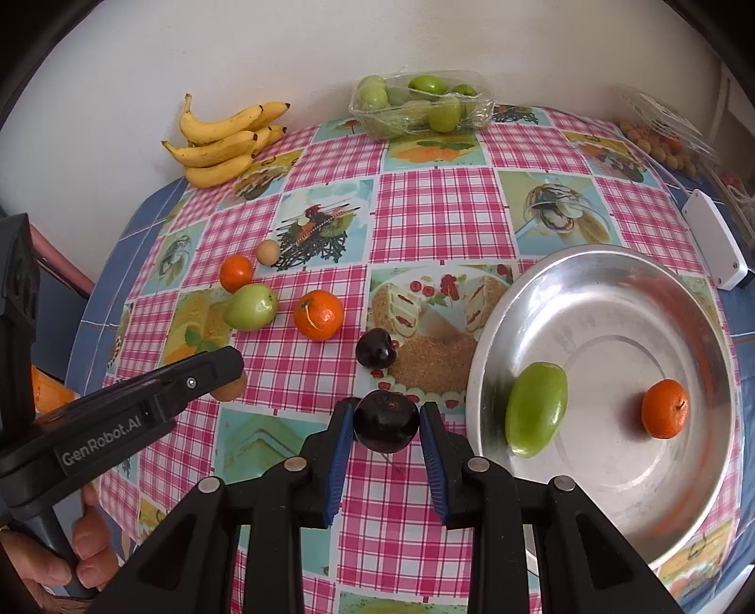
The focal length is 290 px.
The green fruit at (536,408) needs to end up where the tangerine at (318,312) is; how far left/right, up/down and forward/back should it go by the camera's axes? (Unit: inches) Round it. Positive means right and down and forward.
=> [-5, -2, 2]
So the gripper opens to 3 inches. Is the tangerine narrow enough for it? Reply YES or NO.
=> YES
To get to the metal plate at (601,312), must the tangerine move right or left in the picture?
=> right
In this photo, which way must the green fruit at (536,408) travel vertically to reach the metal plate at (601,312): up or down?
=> up
